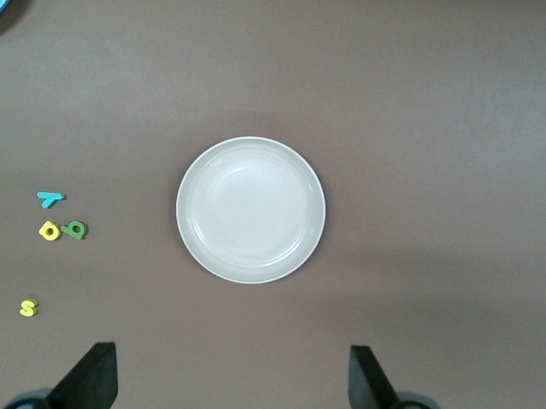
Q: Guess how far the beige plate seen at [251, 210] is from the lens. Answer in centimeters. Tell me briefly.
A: Maybe 54.5 cm.
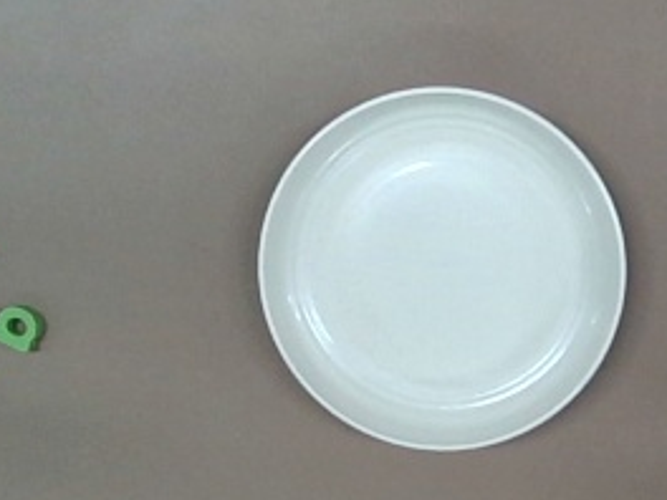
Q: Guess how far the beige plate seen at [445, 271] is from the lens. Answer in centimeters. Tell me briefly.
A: Maybe 54.4 cm.
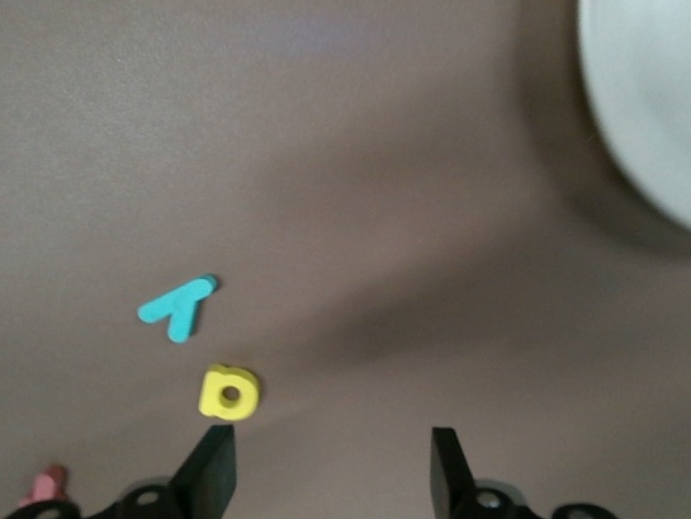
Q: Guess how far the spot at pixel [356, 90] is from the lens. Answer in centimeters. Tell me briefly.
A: Maybe 20.2 cm.
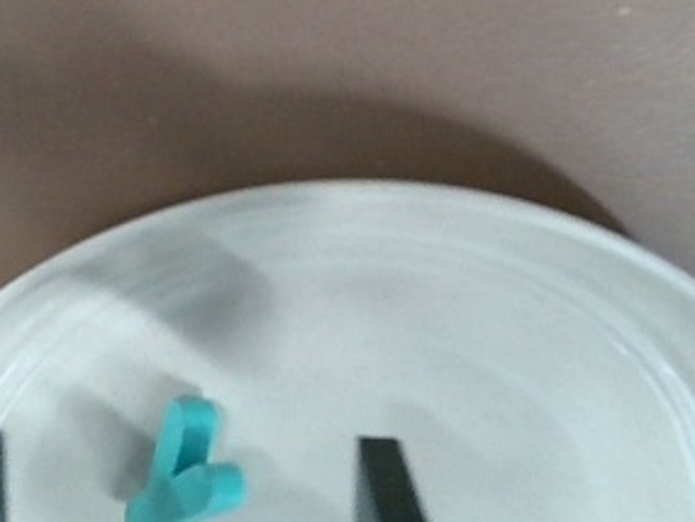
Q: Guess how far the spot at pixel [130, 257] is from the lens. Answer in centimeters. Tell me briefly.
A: Maybe 16.0 cm.
